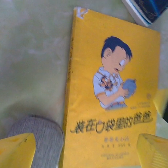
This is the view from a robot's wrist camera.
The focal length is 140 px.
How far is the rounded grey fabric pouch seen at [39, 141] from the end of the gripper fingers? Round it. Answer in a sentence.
The distance from the fingertips to the rounded grey fabric pouch seen at [39, 141] is 7 cm.

